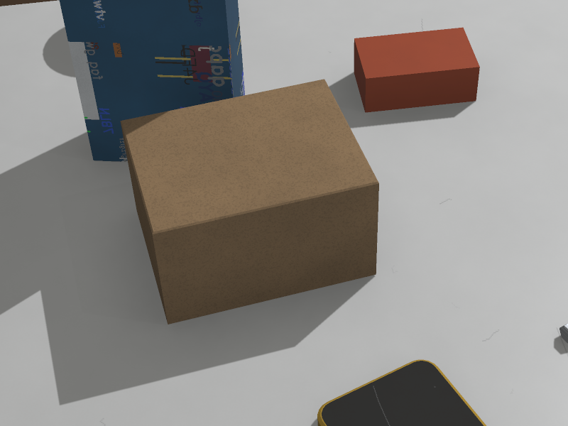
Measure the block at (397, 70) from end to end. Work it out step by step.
True size ≈ 8.0 cm
Edge pixels: (355, 75), (477, 63)
Size in pixels = √((477 - 355)² + (75 - 63)²) = 123 px
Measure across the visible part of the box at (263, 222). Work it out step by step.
True size ≈ 11.3 cm
Edge pixels: (233, 97), (281, 296)
Size in pixels = √((281 - 233)² + (296 - 97)²) = 205 px
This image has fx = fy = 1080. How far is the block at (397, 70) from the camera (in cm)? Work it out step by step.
Distance from the camera = focal length · true size / size in pixels = 1080 · 8.0 / 123 = 70.2 cm
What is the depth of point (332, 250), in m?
0.570
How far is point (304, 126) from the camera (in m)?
0.579
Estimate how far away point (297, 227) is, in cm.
55.1
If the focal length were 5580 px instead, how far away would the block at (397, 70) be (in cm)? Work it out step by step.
Distance from the camera = focal length · true size / size in pixels = 5580 · 8.0 / 123 = 362.9 cm
